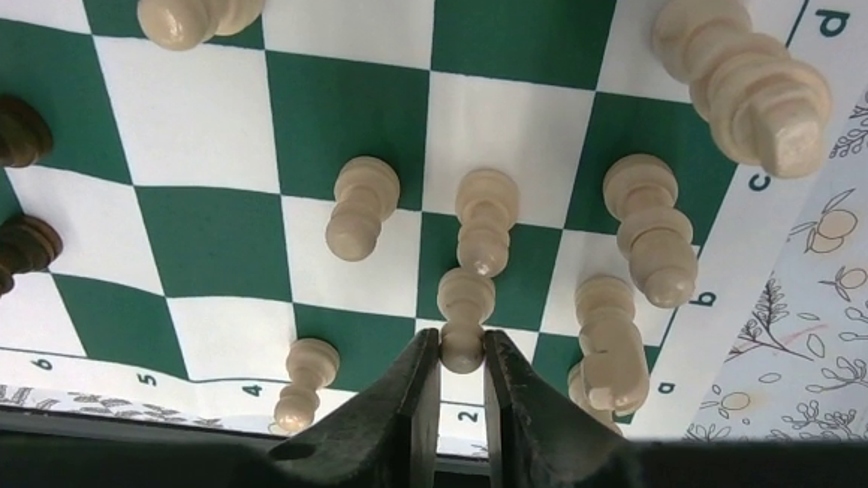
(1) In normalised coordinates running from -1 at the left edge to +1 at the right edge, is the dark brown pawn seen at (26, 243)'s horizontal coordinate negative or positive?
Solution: Negative.
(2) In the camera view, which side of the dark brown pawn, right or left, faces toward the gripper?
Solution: Right.
